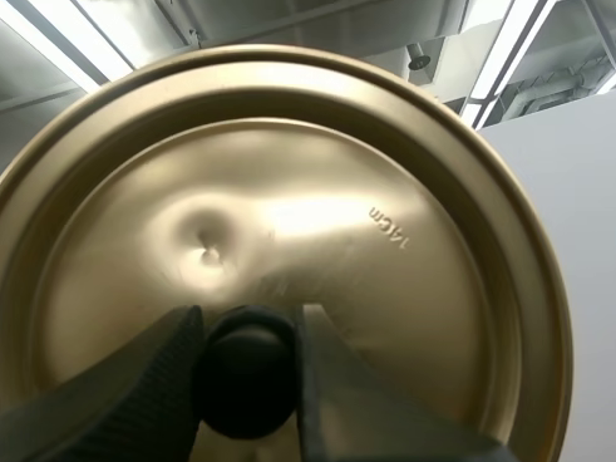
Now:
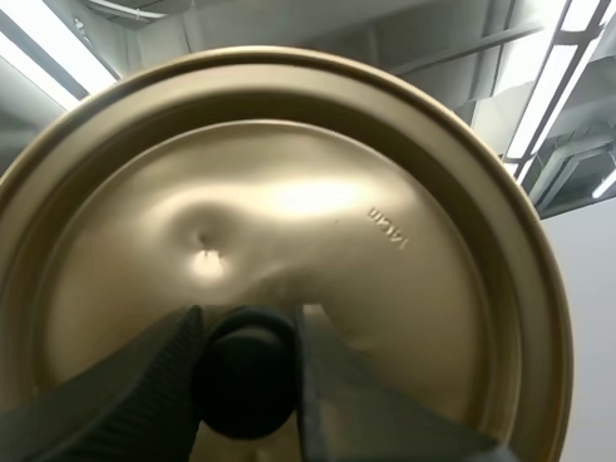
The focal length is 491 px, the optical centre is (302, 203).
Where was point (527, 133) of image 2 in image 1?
[491, 73]
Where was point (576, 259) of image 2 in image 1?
[534, 161]
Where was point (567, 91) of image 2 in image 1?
[534, 31]
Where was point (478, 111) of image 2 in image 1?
[446, 48]
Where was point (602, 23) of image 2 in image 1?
out of view
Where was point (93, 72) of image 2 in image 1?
out of view
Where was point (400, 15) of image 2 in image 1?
out of view
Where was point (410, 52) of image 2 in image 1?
out of view
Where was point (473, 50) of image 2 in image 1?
out of view
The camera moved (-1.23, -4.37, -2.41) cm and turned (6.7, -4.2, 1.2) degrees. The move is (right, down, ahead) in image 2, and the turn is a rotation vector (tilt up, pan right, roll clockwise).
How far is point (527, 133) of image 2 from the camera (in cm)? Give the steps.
Same point in image 1: (491, 73)
Lens distortion: small
Without the rotation = (491, 73) rotated by (-6.7, 4.2, -1.2) degrees = (526, 126)
Disparity in y = 126 − 133 = -7 px, too small to triangulate
Estimated depth ≈ 296.3 cm
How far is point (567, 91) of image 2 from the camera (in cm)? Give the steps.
Same point in image 1: (534, 31)
Lens distortion: small
Without the rotation = (534, 31) rotated by (-6.7, 4.2, -1.2) degrees = (568, 83)
Disparity in y = 83 − 91 = -8 px, too small to triangulate
Estimated depth ≈ 249.9 cm
